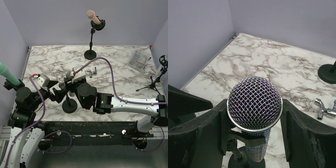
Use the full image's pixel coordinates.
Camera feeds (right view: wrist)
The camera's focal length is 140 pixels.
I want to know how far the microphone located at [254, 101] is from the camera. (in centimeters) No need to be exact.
11

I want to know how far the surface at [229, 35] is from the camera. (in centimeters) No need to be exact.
84

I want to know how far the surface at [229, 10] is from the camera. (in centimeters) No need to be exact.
77

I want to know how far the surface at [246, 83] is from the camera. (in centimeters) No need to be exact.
12

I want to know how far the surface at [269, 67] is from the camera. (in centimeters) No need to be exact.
65

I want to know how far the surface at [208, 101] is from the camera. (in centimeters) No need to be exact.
21

